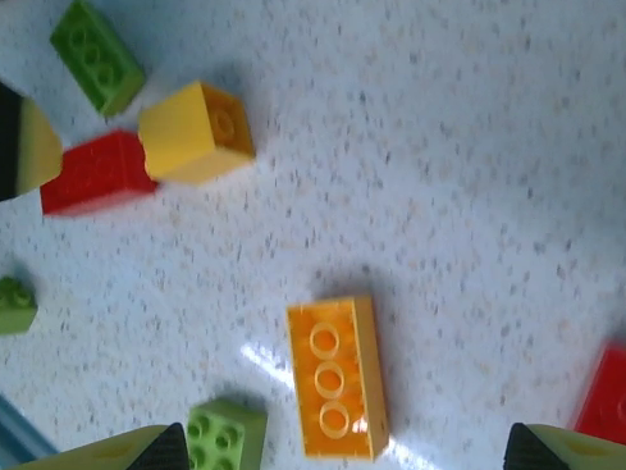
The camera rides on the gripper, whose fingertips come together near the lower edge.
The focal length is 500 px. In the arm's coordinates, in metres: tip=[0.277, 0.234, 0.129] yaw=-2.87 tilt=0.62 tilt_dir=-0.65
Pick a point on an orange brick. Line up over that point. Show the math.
Orange brick: at (337, 378)
Going straight down, the gripper lands at: (462, 356)
Gap right in the image ≈ -0.046 m
Gap up in the image ≈ -0.009 m
Image right, in the arm's axes = (cos(yaw), sin(yaw)) = (cos(-2.87), sin(-2.87)) = (-0.963, -0.268)
Image up, in the arm's axes = (-sin(yaw), cos(yaw)) = (0.268, -0.963)
Move = gap right · image right + gap up · image up = -0.046 · (-0.963, -0.268) + (-0.009) · (0.268, -0.963) = (0.042, 0.021) m
Target = tip + move = (0.277, 0.234) + (0.042, 0.021) = (0.319, 0.255) m
Length of the move = √(0.042² + 0.021²) = 0.047 m
Lined up before moving (within 0.02 m)? 0.047 ≥ 0.02, so no
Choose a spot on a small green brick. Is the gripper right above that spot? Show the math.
Small green brick: at (224, 441)
Going straight down, the gripper lands at: (462, 356)
Gap right in the image ≈ -0.103 m
Gap up in the image ≈ -0.042 m
Image right, in the arm's axes = (cos(yaw), sin(yaw)) = (cos(-2.87), sin(-2.87)) = (-0.963, -0.268)
Image up, in the arm's axes = (-sin(yaw), cos(yaw)) = (0.268, -0.963)
Move = gap right · image right + gap up · image up = -0.103 · (-0.963, -0.268) + (-0.042) · (0.268, -0.963) = (0.088, 0.068) m
Target = tip + move = (0.277, 0.234) + (0.088, 0.068) = (0.365, 0.302) m
Length of the move = √(0.088² + 0.068²) = 0.111 m
Lined up (within 0.02 m)? 0.111 ≥ 0.02, so no
